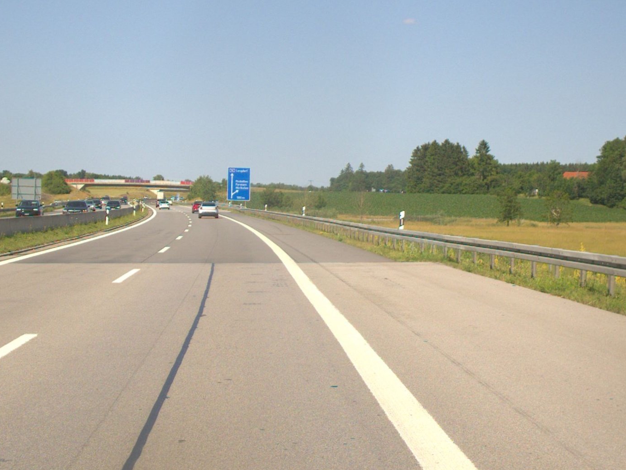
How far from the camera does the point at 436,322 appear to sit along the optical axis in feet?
66.0

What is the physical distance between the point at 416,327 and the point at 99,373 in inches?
249

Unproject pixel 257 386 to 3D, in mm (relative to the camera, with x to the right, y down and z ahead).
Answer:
(-467, 1266, 13087)

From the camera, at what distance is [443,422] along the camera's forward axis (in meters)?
11.0

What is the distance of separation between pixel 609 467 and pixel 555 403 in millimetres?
2984

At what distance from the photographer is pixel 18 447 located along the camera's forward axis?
9.82 m

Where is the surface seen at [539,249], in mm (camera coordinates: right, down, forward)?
(4441, 275, 30658)

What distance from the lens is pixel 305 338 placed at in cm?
1785

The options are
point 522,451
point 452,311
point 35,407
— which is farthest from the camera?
point 452,311

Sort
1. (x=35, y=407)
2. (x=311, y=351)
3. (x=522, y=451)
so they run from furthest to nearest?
1. (x=311, y=351)
2. (x=35, y=407)
3. (x=522, y=451)

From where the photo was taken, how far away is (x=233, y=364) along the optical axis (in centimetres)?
1484

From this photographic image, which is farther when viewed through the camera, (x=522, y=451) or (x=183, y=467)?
(x=522, y=451)

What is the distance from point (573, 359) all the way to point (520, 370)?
1.23 m

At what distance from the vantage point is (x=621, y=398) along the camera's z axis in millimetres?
12487

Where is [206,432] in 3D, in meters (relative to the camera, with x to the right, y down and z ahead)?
(-0.72, 1.32, 10.42)

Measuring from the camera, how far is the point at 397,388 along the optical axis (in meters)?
13.3

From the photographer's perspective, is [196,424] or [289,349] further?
[289,349]

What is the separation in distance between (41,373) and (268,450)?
4785mm

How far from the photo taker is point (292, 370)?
565 inches

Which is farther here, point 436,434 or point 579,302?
point 579,302

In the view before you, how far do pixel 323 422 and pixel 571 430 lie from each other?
172cm

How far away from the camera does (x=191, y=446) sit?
9.90 metres

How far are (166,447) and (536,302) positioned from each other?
1517 cm
